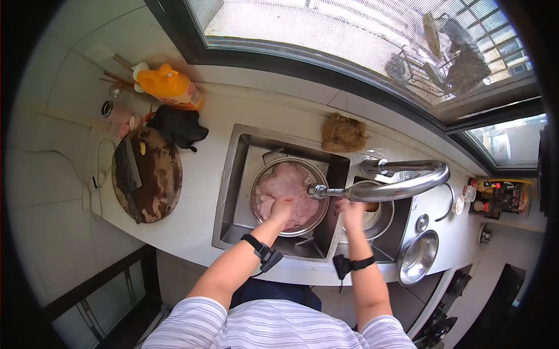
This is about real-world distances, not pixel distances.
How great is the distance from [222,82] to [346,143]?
42.3 cm

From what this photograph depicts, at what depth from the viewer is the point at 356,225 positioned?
1.382 feet

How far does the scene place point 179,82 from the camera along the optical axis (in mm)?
346

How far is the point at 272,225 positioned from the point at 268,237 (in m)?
0.03

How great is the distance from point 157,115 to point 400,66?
78.3 centimetres

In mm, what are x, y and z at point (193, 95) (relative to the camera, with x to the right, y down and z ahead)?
(-235, -211, 425)

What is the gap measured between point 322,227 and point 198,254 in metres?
0.47

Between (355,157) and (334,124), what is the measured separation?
14.4 cm

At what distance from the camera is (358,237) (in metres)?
0.40

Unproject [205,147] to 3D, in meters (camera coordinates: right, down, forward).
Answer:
(-0.228, -0.076, 0.528)

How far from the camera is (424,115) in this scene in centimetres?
34.1

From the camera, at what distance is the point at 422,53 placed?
374 millimetres

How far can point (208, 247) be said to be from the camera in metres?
0.52

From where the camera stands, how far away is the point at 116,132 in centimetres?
47.9

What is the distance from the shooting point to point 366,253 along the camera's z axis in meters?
0.38

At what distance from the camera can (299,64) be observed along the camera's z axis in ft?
1.07

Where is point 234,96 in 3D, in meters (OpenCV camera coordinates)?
(-0.135, -0.230, 0.502)
